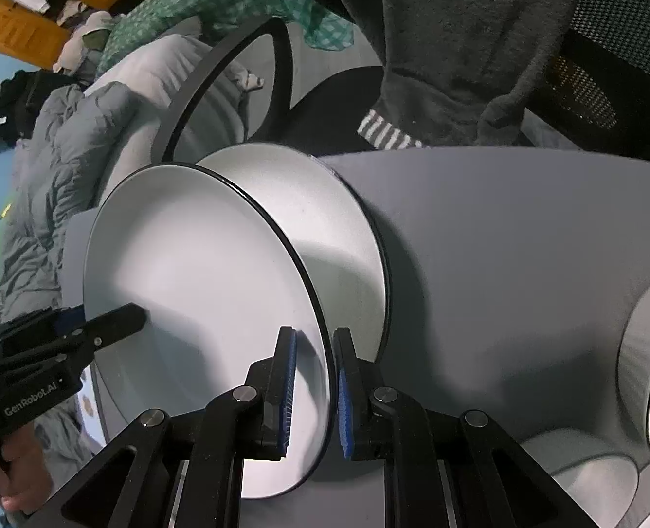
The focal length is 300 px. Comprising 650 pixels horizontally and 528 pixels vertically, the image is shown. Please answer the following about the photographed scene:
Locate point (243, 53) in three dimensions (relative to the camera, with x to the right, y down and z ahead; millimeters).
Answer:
(-351, -924, 1060)

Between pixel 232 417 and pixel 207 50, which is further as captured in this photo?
pixel 207 50

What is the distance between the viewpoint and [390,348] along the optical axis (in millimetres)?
170

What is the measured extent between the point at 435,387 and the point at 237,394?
4.98 inches

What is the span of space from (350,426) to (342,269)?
100 millimetres

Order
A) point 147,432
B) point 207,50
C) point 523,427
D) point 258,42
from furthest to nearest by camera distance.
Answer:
point 258,42 > point 207,50 > point 523,427 > point 147,432

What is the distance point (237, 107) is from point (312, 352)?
1.112 m

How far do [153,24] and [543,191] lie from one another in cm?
150.7

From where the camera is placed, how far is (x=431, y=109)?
13.79 inches

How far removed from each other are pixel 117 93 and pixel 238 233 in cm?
80.5

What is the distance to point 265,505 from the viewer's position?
0.650 ft

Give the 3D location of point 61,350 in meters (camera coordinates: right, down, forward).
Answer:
(-0.137, 0.046, 0.108)

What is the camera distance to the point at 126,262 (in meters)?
0.166

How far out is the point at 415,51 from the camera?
11.02 inches

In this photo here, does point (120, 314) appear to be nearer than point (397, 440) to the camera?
No

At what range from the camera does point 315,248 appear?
0.554ft

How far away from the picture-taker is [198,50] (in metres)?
0.795

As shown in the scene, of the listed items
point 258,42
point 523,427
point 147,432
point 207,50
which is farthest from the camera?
point 258,42

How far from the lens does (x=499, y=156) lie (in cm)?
15.0

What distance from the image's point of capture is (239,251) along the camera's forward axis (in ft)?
0.470

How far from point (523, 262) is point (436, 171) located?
74mm

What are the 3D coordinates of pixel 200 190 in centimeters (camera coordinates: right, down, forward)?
(-6.0, -3.6, 13.5)

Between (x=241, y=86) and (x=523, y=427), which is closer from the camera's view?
(x=523, y=427)
